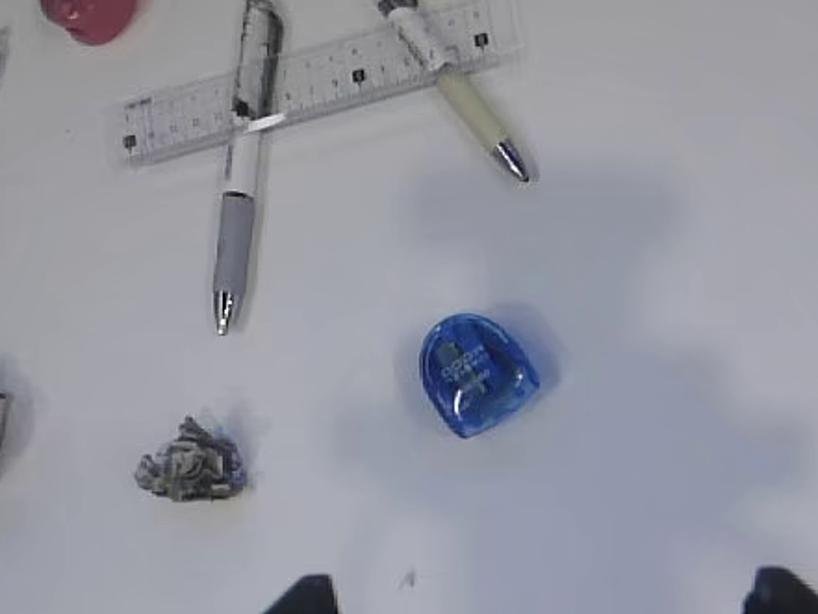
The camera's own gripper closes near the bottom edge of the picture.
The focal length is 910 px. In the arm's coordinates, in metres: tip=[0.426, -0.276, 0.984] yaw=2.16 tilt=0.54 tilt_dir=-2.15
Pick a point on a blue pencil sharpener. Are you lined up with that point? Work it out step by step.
Blue pencil sharpener: pixel (479, 377)
Spot straight below the gripper: (656, 515)
Gap right in the image ≈ -0.059 m
Gap up in the image ≈ 0.049 m
Image right, in the arm's axes = (cos(yaw), sin(yaw)) = (cos(2.16), sin(2.16)) = (-0.556, 0.831)
Image up, in the arm's axes = (-sin(yaw), cos(yaw)) = (-0.831, -0.556)
Move = gap right × image right + gap up × image up = -0.059 × (-0.556, 0.831) + 0.049 × (-0.831, -0.556) = (-0.008, -0.076) m
New position = tip + move = (0.426, -0.276) + (-0.008, -0.076) = (0.418, -0.352) m
Length of the move = √((-0.008)² + (-0.076)²) = 0.076 m
Lined up (within 0.02 m)? 0.076 ≥ 0.02, so no
